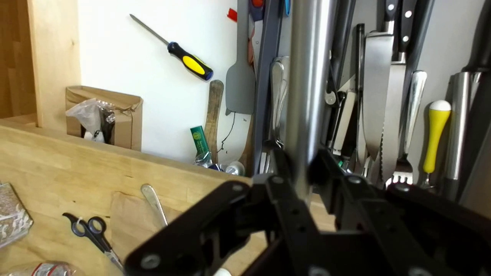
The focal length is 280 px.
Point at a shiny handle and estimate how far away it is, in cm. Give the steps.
Location: (418, 78)
Endpoints: (404, 137), (420, 71)
Size in the image = √((420 − 404)² + (137 − 71)²) = 68 px
Physical size ≈ 10.5 cm
Depth = focal length × physical size ÷ size in the image = 280 × 10.5 ÷ 68 = 43.2 cm
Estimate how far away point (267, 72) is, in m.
0.47
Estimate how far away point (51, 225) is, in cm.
45.9
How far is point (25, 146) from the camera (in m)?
0.43
